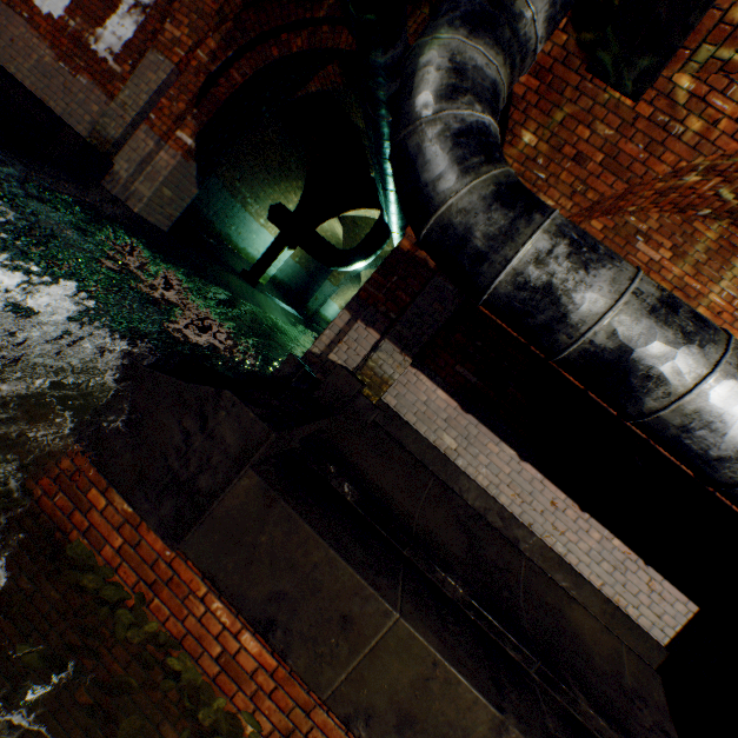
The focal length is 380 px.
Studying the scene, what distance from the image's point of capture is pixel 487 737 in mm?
2100

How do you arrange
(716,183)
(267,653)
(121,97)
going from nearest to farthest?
(267,653)
(716,183)
(121,97)

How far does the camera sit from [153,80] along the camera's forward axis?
5.04m

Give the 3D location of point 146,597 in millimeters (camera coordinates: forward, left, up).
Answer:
(2460, 1455, -1492)

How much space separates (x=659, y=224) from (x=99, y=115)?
7531 mm

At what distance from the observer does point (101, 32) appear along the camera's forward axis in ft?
17.8

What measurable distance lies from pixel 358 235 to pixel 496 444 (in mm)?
11878

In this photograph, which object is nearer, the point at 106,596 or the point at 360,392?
the point at 106,596

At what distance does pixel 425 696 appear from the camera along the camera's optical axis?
7.07 ft

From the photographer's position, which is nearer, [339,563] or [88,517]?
[339,563]

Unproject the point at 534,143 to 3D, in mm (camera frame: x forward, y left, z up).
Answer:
(3924, -1728, 2357)

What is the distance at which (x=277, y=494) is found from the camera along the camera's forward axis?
234 centimetres

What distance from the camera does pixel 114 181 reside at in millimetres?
5142

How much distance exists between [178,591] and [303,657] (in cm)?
91

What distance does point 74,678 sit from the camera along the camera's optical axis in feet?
8.21

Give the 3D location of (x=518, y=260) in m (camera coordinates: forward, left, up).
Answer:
(1.86, -0.74, 0.53)

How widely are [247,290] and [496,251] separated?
8689mm

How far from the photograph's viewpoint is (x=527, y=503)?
14.2ft

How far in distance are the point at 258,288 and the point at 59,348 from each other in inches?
325

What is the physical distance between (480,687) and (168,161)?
6.60 meters

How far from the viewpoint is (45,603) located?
256cm

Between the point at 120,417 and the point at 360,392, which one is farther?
the point at 360,392

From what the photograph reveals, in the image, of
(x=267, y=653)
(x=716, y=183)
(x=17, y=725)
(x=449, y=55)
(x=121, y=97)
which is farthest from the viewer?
(x=121, y=97)
